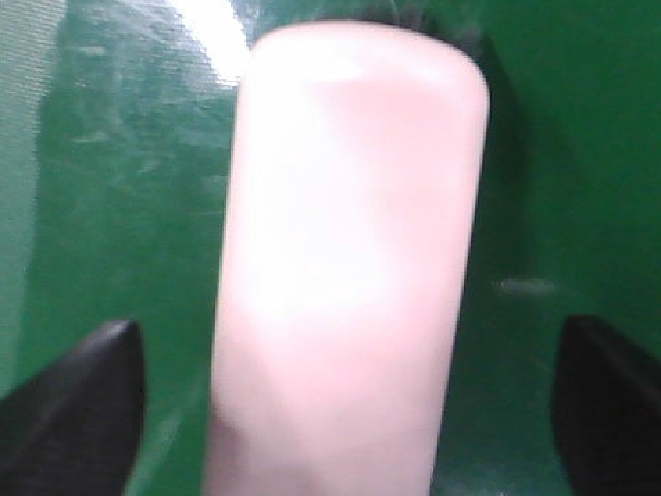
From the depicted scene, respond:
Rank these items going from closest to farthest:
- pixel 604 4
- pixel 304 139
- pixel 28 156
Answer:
pixel 304 139 < pixel 604 4 < pixel 28 156

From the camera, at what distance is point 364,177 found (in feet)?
0.327

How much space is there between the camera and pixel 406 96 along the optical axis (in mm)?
96

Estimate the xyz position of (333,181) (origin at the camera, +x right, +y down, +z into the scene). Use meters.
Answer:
(0.000, -0.010, 0.101)

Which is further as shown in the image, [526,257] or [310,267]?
[526,257]

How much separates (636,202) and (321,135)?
0.291ft

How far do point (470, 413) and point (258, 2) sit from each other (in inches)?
4.34

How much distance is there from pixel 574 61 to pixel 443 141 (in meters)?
0.066

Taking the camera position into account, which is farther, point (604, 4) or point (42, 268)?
point (42, 268)

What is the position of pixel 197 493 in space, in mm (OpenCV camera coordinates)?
(-35, 64, 187)

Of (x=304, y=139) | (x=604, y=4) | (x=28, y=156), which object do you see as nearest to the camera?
(x=304, y=139)

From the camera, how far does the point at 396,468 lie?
0.375 ft

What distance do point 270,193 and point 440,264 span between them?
0.092 ft

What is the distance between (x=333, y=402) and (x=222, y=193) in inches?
2.74

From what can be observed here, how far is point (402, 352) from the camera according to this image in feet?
0.354

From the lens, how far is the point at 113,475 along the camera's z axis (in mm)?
108

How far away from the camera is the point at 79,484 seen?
0.096 meters

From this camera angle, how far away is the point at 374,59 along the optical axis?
0.095 meters

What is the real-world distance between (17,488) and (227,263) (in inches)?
1.79

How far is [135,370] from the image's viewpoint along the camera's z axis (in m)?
0.114

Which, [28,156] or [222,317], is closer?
[222,317]

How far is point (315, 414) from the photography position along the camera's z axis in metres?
0.111

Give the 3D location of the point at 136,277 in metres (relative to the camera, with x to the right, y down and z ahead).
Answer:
(-0.047, 0.007, 0.171)
